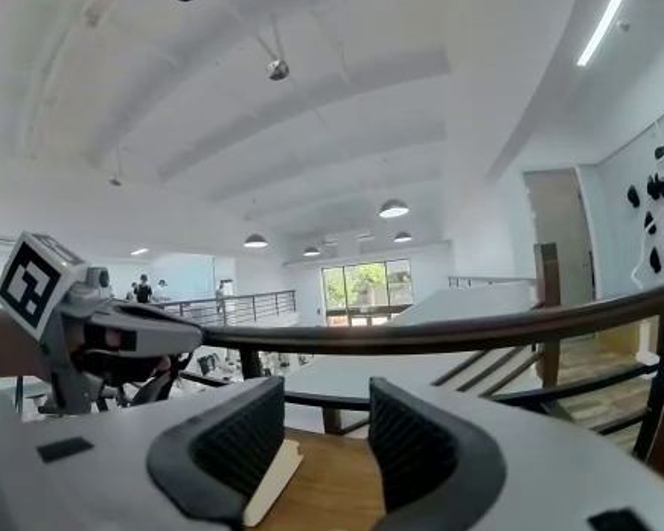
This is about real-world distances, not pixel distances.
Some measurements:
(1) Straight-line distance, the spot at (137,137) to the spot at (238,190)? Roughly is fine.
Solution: 235 cm
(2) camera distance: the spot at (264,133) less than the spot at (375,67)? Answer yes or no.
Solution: no
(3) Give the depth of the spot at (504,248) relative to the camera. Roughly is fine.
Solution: 253 cm
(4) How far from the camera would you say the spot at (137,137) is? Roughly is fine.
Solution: 268 cm
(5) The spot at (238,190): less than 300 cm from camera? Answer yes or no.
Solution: no
